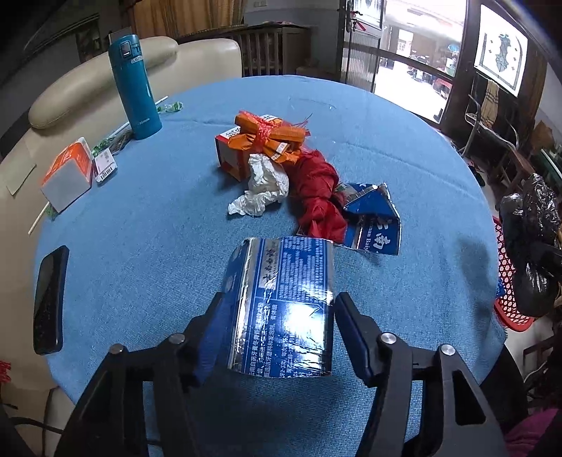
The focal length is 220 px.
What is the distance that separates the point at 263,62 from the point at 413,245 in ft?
7.10

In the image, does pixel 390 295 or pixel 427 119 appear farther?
pixel 427 119

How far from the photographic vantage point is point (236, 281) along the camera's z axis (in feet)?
0.40

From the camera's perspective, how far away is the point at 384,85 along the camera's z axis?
6.173 ft

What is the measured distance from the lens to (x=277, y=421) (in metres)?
0.10

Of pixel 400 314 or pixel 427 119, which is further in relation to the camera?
pixel 427 119

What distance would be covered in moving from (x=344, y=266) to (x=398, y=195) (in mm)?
122

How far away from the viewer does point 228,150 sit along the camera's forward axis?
20.8 centimetres

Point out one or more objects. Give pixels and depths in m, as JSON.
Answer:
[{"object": "blue carton", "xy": [281, 302], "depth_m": 0.112}]

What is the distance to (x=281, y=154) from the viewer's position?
0.17 m

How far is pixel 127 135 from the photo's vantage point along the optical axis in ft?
1.08

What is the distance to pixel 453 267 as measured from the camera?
0.534 ft

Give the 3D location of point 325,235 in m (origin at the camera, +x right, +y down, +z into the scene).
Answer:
(0.035, -0.005, 0.169)

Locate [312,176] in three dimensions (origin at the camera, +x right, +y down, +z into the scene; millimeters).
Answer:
(27, -55, 176)

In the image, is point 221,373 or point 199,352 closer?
point 199,352

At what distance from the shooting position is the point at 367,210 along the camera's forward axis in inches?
6.72

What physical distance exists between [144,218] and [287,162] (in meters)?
0.17

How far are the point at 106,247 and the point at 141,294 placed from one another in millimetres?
88
